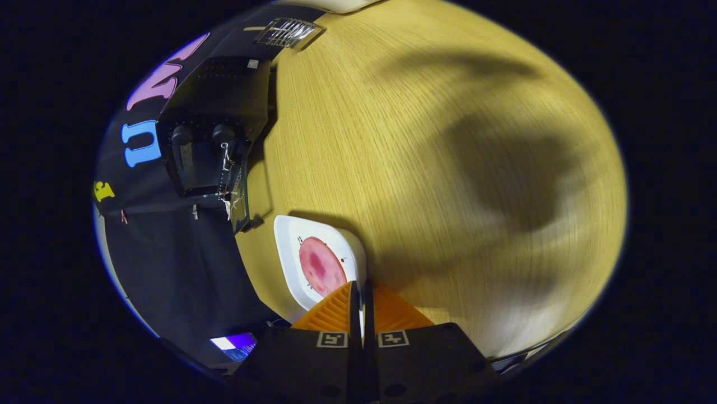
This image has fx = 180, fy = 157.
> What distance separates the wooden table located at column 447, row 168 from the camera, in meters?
0.089
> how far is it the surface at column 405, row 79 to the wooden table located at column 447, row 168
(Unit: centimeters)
7.2
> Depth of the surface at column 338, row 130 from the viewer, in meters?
0.127
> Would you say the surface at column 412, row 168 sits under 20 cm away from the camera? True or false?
True.
